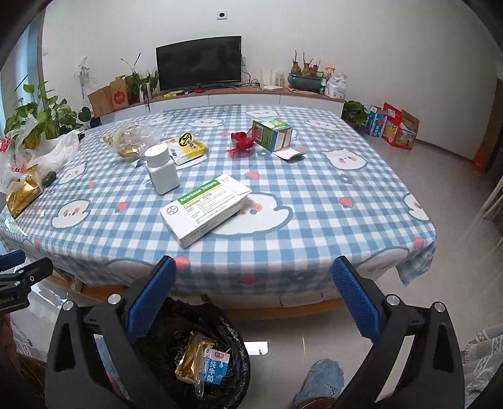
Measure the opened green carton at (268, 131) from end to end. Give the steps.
Physical size ≈ 9.0 cm
Endpoints: (252, 123), (290, 143)
Size in the image = √((290 − 252)² + (143 − 123)²) = 43 px
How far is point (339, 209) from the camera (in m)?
0.27
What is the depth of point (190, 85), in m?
1.38
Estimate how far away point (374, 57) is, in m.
1.25
